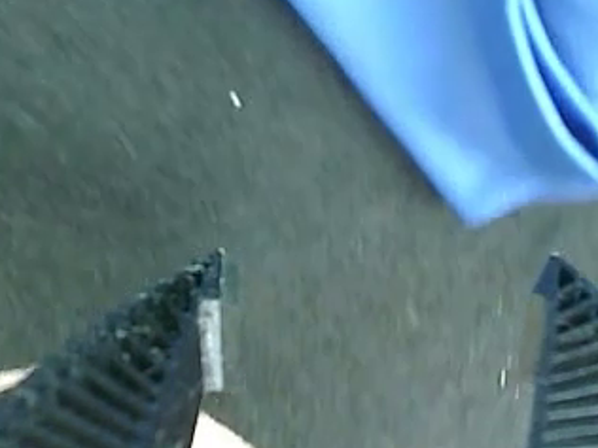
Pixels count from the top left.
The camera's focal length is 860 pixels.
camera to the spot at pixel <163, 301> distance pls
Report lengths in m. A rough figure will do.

0.12 m

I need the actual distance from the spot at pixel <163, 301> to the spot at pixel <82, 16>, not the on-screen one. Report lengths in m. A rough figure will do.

0.06 m

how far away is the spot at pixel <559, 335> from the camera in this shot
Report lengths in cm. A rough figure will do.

12 cm

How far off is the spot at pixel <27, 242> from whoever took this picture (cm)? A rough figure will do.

17 cm

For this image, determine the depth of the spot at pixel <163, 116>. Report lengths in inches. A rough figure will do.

6 in

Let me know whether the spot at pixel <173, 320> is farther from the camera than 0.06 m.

yes

